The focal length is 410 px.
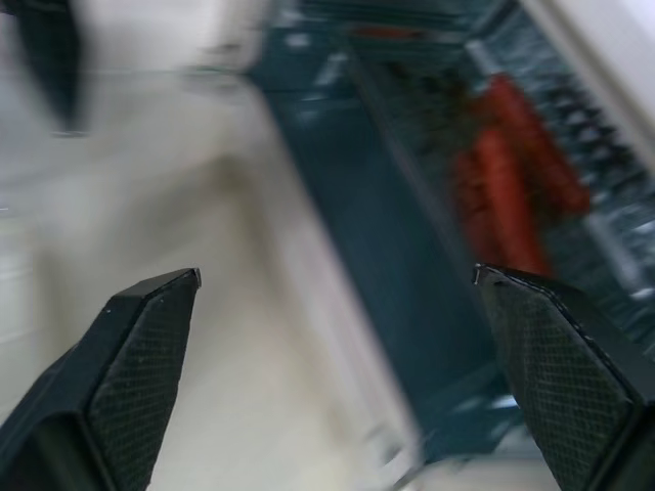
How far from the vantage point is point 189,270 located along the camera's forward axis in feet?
0.326

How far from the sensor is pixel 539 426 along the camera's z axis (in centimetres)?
7.6

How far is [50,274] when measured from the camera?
0.202 metres

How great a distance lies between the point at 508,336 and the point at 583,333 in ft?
0.077

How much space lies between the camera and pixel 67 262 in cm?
20.7

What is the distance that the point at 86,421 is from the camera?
0.055m

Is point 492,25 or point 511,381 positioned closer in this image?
point 511,381

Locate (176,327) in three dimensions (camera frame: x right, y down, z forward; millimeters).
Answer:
(-31, 18, 86)

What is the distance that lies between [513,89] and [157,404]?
28.6cm

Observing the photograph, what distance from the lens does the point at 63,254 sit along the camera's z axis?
0.684 ft

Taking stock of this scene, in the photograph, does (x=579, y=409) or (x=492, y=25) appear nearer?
(x=579, y=409)

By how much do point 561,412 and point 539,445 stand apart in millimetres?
13

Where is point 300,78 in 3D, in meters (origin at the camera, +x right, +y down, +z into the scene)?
(-0.012, -0.101, 0.242)

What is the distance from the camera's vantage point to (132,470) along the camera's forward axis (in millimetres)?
66

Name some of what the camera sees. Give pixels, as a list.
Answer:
- sausage tray [513,194]

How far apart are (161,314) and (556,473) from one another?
7.8cm

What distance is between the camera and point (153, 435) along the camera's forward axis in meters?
0.073
